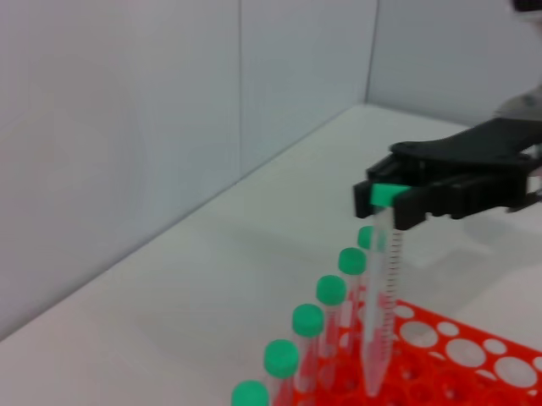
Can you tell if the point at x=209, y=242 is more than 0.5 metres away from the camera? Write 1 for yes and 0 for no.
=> 1
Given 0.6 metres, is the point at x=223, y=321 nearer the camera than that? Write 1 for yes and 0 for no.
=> 1
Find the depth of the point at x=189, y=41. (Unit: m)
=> 0.545 metres
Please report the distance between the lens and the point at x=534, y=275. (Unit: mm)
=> 555 millimetres
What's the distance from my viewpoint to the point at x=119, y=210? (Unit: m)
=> 0.546 metres
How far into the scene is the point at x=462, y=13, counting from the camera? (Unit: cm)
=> 81.3 centimetres
